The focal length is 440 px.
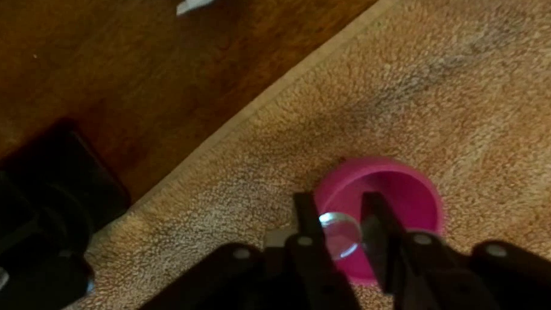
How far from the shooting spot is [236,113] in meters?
0.21

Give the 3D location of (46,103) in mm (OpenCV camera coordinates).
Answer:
(-106, -24, 202)

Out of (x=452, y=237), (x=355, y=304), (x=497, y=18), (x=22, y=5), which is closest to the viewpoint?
(x=355, y=304)

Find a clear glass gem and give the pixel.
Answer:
(340, 237)

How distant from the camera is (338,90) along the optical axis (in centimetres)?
21.3

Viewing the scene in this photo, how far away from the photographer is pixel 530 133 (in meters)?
0.23

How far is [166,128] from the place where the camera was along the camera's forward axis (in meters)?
0.21

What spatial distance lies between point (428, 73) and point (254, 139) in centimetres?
8.9

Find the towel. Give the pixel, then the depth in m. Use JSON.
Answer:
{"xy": [522, 118], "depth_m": 0.227}

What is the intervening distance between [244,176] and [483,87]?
12.5cm

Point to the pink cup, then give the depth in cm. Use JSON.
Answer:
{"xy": [418, 203], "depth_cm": 20.1}

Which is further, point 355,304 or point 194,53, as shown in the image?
point 194,53

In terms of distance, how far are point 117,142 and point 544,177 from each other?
22.0 cm

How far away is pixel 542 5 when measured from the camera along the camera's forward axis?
8.28 inches

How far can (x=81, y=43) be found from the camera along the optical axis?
0.20m

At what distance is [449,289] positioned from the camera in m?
0.10

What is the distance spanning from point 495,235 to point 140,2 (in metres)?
0.22

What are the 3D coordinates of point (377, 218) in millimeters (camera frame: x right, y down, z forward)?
(33, 21, 146)

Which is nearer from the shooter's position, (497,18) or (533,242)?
(497,18)

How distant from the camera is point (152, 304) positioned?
99 millimetres
